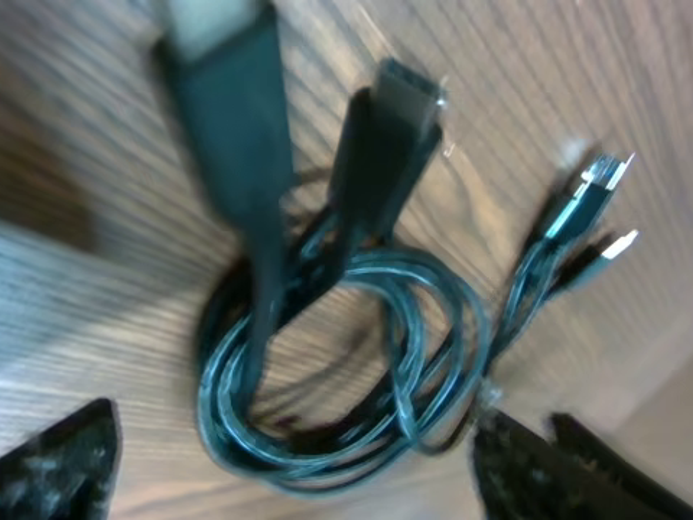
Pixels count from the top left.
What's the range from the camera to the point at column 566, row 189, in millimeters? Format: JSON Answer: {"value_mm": 218}
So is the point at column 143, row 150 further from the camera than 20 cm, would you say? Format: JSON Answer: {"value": false}
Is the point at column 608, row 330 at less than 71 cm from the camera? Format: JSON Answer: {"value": true}
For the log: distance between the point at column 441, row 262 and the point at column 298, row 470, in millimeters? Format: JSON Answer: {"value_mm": 107}
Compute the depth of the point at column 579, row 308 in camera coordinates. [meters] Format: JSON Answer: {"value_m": 0.335}
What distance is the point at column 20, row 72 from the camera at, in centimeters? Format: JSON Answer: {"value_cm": 7.5}
